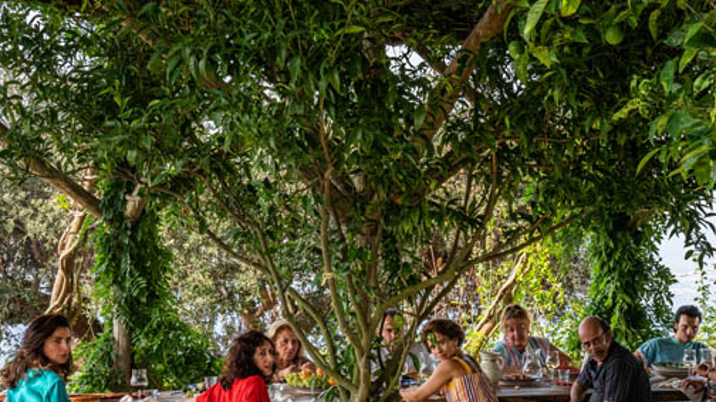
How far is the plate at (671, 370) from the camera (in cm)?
693.8
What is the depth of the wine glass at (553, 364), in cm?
775.6
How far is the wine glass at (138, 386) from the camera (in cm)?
575.4
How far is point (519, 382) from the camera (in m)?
6.81
